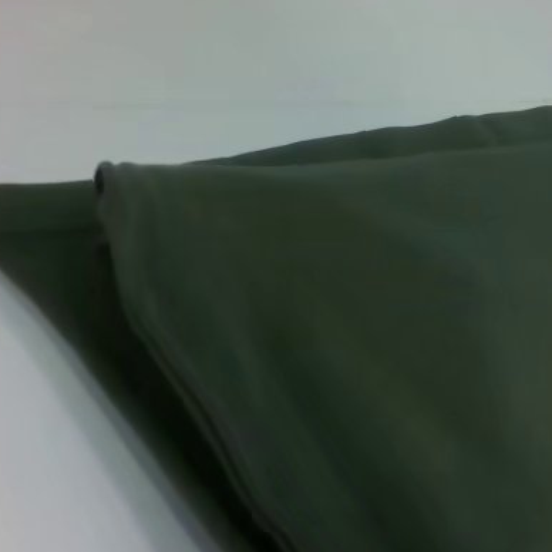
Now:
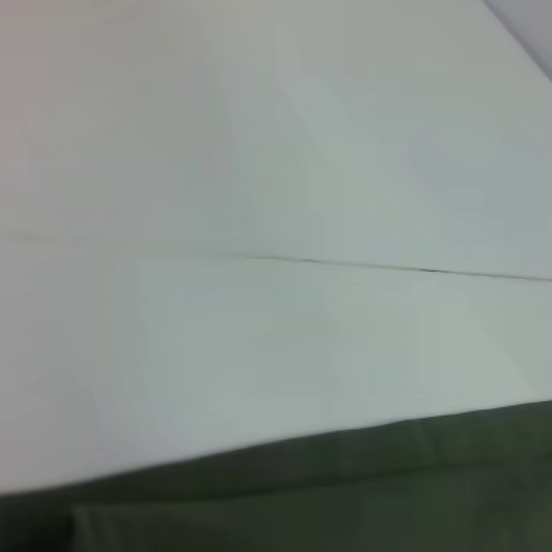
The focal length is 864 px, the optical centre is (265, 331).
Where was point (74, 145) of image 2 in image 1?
[59, 12]
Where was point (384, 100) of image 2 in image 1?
out of view
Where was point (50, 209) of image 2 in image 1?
[29, 76]
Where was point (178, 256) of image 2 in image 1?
[201, 112]
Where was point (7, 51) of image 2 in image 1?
out of view
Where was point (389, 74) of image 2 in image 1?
out of view
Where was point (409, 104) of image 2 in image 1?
out of view
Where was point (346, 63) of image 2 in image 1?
out of view
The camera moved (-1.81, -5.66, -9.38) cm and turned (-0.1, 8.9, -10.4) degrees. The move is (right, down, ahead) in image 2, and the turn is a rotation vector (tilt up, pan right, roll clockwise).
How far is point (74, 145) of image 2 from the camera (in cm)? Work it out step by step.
Match in image 1: (59, 12)
Lens distortion: small
Without the rotation = (59, 12) rotated by (0.1, -8.9, 10.4) degrees = (-23, -50)
Disparity in y = -50 − 145 = -195 px
Pixels from centre = -50 − 331 = -381 px
Depth = (focal length × move down − pixels from centre × move ahead) ÷ disparity = (864 × (-5.66) − (-381) × (-9.38)) ÷ (-195) = (-4890.24 − 3573.78) ÷ (-195) = -8464.02 ÷ (-195) = 43.4 cm
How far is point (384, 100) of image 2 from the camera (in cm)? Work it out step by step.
Match in image 1: out of view, so can't triangulate
Depth by eye ≈ 69.1 cm
